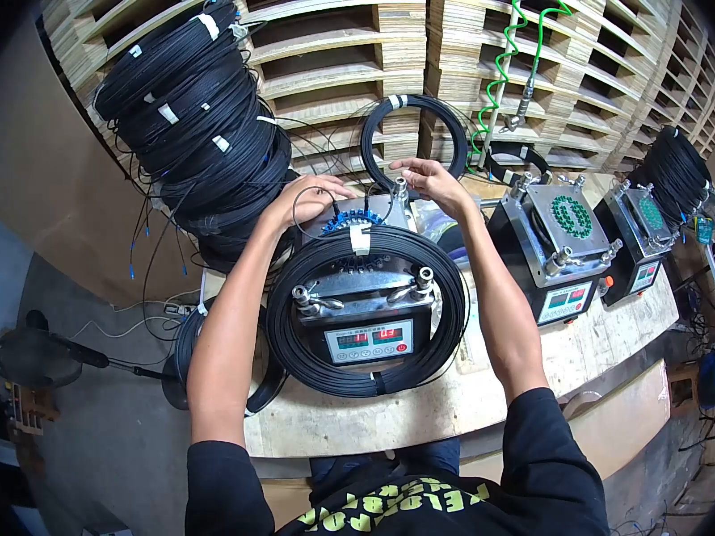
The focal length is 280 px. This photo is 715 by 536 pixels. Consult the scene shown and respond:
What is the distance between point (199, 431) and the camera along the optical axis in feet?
0.707

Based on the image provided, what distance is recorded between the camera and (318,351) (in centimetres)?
47.8

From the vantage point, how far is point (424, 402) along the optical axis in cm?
54.8

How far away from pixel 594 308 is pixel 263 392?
0.942 metres

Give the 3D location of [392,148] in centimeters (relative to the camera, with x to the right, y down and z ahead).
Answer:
(11.6, -40.3, 85.6)

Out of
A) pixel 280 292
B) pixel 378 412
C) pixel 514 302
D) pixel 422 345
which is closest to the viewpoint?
pixel 514 302

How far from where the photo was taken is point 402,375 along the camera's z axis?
0.459 m

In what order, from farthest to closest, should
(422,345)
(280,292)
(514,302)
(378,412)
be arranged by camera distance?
(378,412), (422,345), (280,292), (514,302)

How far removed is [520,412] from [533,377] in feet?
0.166

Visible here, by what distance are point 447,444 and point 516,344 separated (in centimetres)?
42.0

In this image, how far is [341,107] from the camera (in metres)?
0.713

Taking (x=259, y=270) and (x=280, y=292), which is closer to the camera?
(x=259, y=270)

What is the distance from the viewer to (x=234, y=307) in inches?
11.69

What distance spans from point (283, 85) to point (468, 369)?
86.0cm

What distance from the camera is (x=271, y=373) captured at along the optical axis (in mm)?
547

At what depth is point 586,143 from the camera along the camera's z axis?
798mm

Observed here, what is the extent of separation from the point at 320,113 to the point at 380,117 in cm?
17.7

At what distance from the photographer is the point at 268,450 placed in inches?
19.86

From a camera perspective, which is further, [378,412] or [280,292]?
[378,412]

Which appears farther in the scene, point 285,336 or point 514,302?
point 285,336

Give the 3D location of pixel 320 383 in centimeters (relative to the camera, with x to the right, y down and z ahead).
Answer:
(-6.5, 20.2, 44.6)

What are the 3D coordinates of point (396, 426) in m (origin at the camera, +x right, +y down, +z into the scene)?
(0.084, 0.349, 0.528)

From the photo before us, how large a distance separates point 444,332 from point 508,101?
2.714 ft
